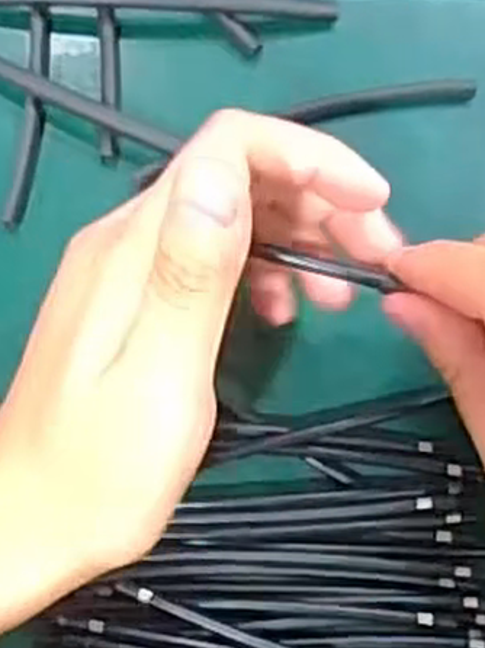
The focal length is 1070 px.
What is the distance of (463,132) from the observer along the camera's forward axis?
0.361 m

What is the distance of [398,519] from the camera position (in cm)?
33.1

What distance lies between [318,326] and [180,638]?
10.9 cm

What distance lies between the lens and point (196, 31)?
0.357m

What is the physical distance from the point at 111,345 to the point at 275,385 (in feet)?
0.331

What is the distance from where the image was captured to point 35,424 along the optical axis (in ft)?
0.874

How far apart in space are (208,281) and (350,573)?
12.9cm

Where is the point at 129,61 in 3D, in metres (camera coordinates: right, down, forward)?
(-0.036, -0.084, 0.355)

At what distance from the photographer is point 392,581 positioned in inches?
12.80

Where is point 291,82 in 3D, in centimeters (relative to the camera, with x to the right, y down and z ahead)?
(1.6, -7.8, 35.7)

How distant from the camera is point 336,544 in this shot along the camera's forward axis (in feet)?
1.080

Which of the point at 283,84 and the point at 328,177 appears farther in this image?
the point at 283,84

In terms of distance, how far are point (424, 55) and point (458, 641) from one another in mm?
190

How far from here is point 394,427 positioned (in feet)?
1.099

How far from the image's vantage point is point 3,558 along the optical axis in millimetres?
270

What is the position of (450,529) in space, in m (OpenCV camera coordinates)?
(0.065, 0.064, 0.327)

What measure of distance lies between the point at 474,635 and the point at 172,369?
0.144 meters

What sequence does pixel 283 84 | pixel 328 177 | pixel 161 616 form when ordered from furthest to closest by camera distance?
pixel 283 84 > pixel 161 616 > pixel 328 177

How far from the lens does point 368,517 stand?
332 millimetres

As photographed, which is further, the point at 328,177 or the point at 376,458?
the point at 376,458

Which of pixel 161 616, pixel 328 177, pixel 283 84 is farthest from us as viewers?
pixel 283 84

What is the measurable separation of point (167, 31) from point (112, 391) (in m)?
0.154

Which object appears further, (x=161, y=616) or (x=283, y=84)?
(x=283, y=84)
